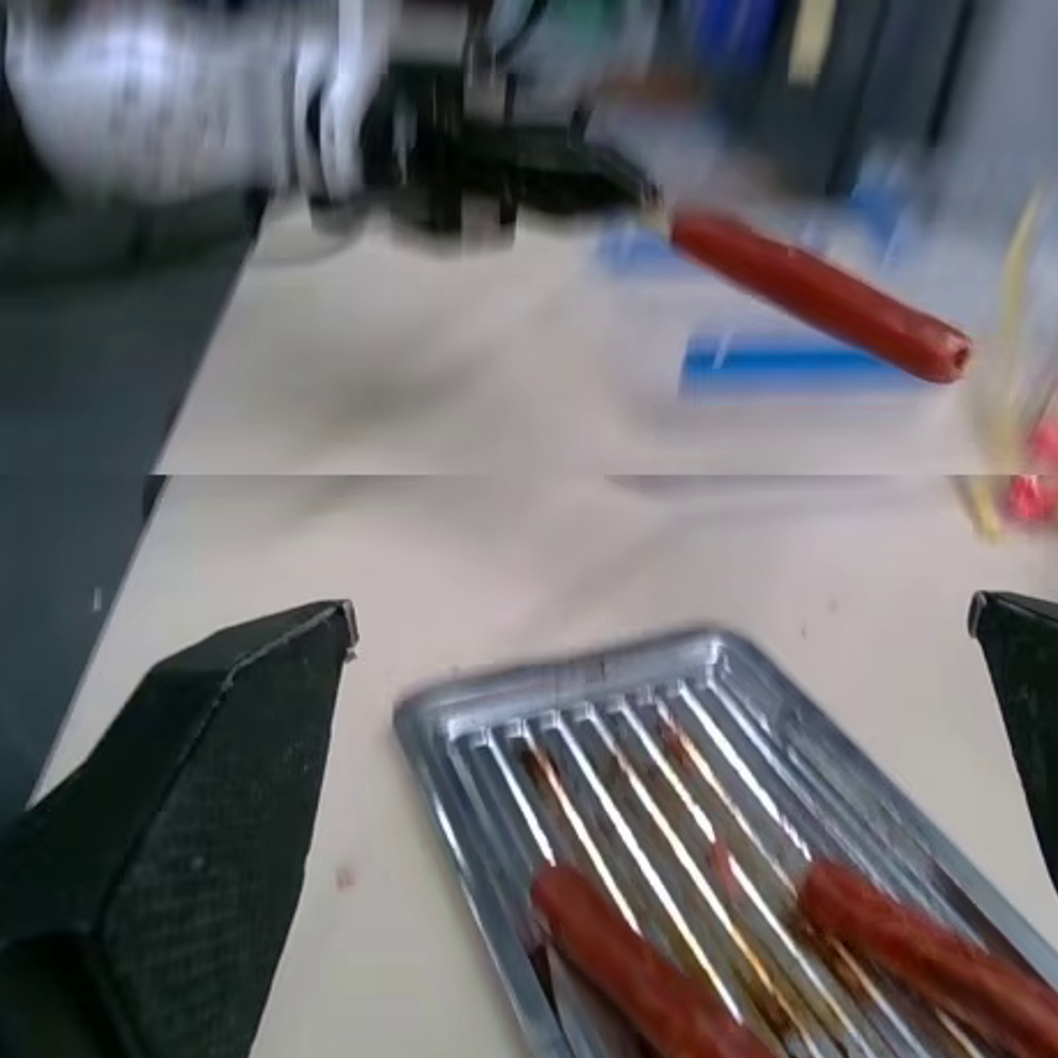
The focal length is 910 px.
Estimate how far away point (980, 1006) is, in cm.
22.8
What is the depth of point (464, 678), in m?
0.311
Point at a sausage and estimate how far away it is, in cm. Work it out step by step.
Position in the image: (669, 1008)
Edges: (637, 1029), (685, 977)
Apparent size = √((685 − 637)² + (1029 − 977)²) = 71 px
Actual size ≈ 1.7 cm
Distance from the camera = focal length × actual size / apparent size = 910 × 1.7 / 71 = 21.8 cm
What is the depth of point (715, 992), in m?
0.232
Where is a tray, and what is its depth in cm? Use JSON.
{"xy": [669, 766], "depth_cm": 29.9}
